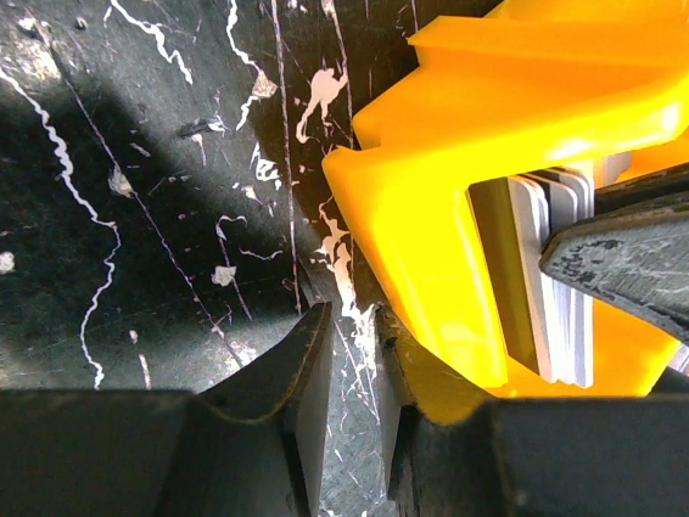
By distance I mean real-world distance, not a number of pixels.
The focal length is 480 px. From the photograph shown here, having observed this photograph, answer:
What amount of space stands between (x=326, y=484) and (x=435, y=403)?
0.149 metres

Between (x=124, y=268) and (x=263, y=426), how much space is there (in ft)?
0.249

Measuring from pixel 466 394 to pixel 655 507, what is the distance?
4.9 cm

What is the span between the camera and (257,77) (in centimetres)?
11.2

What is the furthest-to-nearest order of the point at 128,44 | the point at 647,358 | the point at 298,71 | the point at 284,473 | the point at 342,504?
the point at 342,504 > the point at 647,358 > the point at 298,71 > the point at 128,44 > the point at 284,473

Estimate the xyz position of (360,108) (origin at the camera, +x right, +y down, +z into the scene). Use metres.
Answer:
(0.005, -0.043, 0.134)

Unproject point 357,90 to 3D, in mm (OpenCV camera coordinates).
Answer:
(4, -47, 131)

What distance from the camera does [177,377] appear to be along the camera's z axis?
5.16 inches

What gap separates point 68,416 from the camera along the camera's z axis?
0.110 feet

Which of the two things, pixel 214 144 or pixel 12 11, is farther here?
pixel 214 144

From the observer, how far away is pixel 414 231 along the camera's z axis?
0.109 metres

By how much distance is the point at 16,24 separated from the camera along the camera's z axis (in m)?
0.081

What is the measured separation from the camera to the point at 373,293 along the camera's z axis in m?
0.170

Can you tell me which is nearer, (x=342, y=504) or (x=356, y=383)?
(x=356, y=383)

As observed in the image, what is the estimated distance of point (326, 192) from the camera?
5.46 inches

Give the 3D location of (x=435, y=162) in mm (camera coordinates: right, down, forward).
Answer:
(18, -19, 93)

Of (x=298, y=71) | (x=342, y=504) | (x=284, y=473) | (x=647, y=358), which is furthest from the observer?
(x=342, y=504)

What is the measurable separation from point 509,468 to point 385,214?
0.249 feet

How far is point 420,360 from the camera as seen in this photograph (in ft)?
0.312

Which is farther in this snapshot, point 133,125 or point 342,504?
point 342,504

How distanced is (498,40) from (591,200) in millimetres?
44

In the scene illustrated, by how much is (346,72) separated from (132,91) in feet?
0.182

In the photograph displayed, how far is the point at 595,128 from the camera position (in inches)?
3.21
